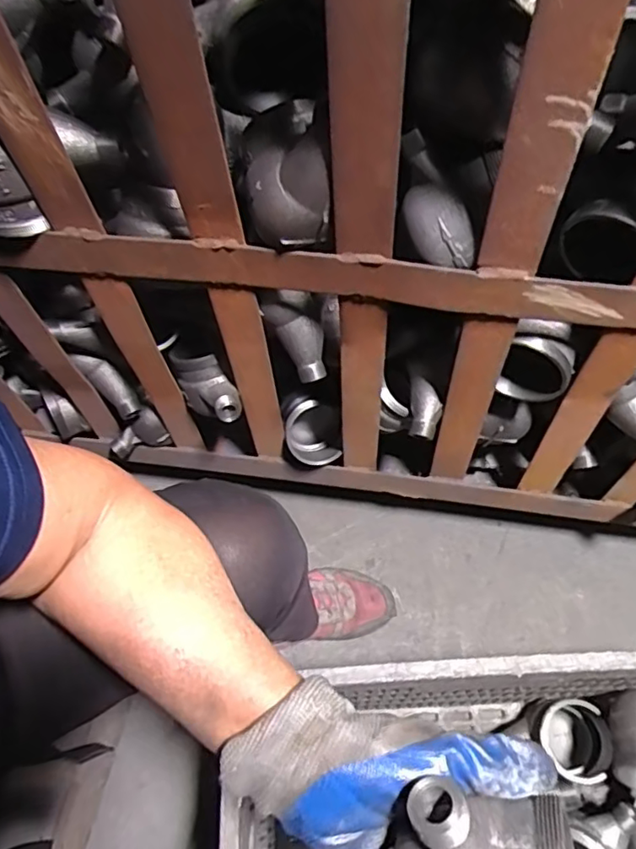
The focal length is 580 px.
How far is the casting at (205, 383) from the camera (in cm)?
62.6
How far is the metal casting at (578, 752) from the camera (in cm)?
65.5
